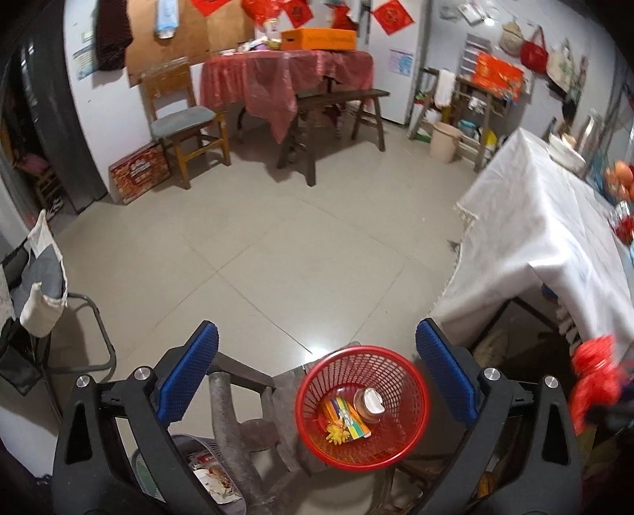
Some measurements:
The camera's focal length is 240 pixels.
Report the depth difference of the spot at pixel (x=383, y=117) with respect to the spot at pixel (x=441, y=191). No need to be exact. Say it as you would aloud. Answer: Twenty-nine inches.
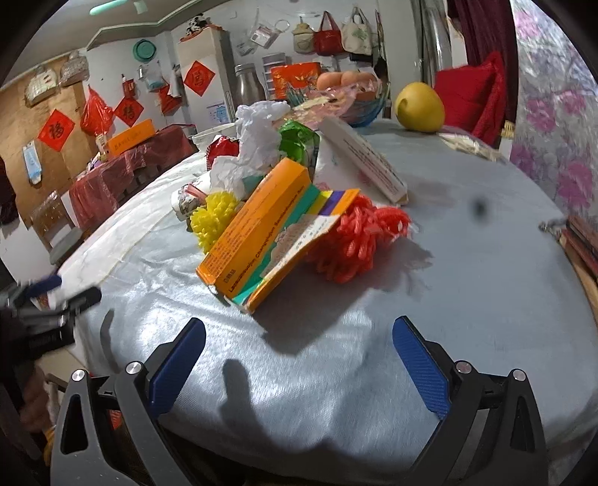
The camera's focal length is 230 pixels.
Report the depth difference of the spot at pixel (x=156, y=113) with respect to the spot at pixel (x=159, y=140). No need to be exact. Say it as you would aloud. Answer: Twenty-four inches.
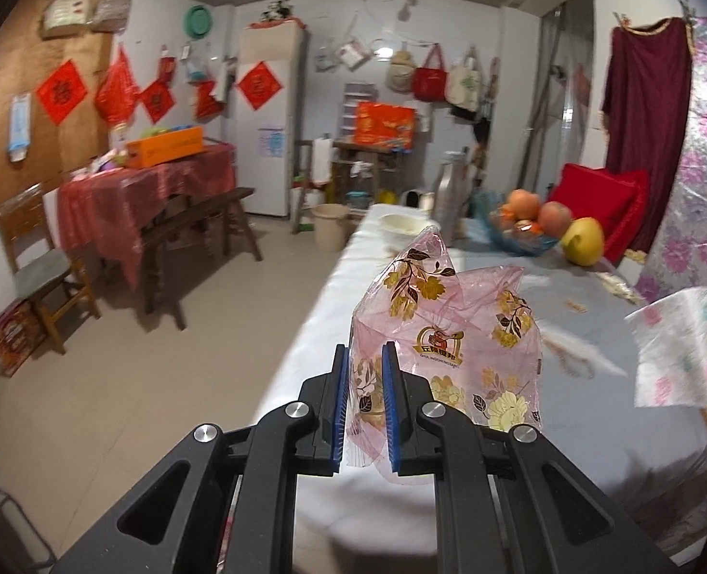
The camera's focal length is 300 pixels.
Report the depth difference of the spot at pixel (x=299, y=171) with respect to the spot at pixel (x=599, y=214). No need to be exact. Say it as you would aloud. Answer: Fifty-six inches.
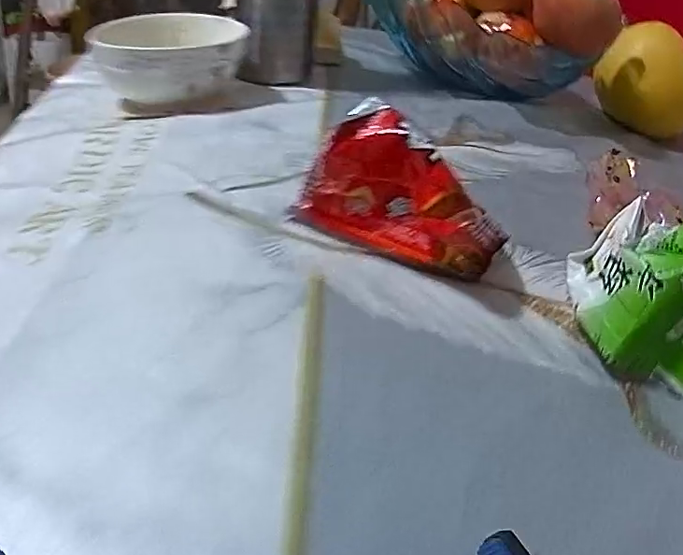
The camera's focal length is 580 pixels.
Report the depth difference of the spot at pixel (x=211, y=52) with respect to the spot at pixel (x=608, y=369). No need to be exact. Say it as you would aloud. Answer: Four inches.
